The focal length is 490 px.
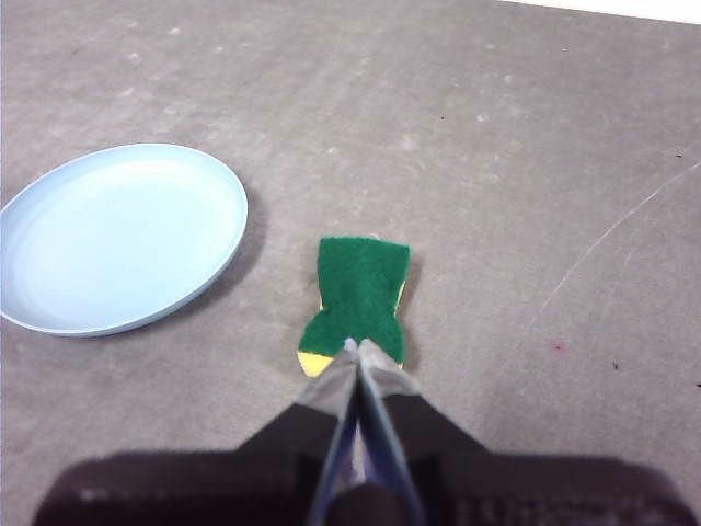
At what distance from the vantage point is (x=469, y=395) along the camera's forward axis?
12.86 inches

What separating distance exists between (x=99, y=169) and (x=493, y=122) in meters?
0.39

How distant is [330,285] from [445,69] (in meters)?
0.36

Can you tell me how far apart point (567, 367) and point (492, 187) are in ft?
0.60

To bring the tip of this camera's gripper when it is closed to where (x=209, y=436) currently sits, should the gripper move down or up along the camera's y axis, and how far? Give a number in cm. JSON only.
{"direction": "down", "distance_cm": 8.4}

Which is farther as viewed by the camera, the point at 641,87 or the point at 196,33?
the point at 196,33

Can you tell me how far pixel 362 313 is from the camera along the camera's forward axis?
32.8 cm

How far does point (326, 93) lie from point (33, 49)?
0.40 metres

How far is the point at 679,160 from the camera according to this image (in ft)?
1.54

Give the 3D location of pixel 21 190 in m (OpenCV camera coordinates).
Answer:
(-0.314, -0.066, 0.460)

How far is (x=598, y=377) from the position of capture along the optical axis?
0.33 m

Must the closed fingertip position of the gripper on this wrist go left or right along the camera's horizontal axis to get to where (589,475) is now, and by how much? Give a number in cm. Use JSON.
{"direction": "right", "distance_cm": 2.6}

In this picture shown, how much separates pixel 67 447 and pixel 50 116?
38.6 cm

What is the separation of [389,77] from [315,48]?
0.11m

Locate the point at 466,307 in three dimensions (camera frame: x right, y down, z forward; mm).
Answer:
(80, 34, 371)

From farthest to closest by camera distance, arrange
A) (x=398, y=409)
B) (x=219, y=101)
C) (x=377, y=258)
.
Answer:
(x=219, y=101), (x=377, y=258), (x=398, y=409)

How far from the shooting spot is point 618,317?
0.36 m

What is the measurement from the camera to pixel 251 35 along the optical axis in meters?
0.64

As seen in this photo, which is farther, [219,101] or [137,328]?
[219,101]

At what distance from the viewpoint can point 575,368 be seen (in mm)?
337

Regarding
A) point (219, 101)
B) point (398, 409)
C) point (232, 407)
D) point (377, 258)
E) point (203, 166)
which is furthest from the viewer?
point (219, 101)

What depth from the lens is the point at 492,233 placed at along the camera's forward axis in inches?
16.40

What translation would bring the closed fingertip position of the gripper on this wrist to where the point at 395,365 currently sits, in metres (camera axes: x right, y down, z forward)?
(0.009, -0.001, -0.018)

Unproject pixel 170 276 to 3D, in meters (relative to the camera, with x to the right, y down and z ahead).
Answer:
(-0.147, 0.012, 0.386)

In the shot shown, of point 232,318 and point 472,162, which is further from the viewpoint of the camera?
point 472,162

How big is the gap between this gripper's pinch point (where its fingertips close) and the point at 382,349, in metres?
0.18

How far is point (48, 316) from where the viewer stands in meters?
0.36
